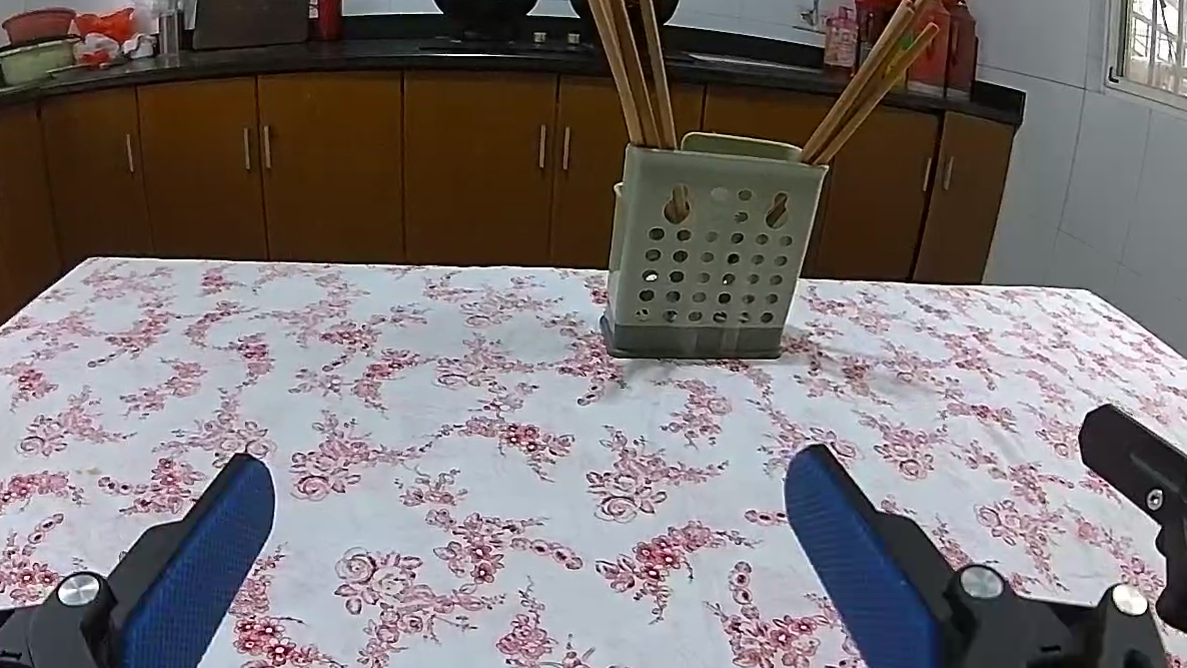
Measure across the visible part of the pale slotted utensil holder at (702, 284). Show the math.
Actual size: about 15.3 cm
Edges: (701, 357), (726, 135)
Size in pixels = sqrt((726 - 701)^2 + (357 - 135)^2) = 223 px
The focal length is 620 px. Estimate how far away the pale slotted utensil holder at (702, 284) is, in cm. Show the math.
Distance from the camera = focal length * actual size / size in pixels = 620 * 15.3 / 223 = 42.5 cm
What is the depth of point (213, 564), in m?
0.09
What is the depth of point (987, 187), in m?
1.59
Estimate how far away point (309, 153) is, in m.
1.45
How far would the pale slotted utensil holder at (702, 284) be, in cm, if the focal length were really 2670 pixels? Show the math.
Distance from the camera = focal length * actual size / size in pixels = 2670 * 15.3 / 223 = 183.2 cm
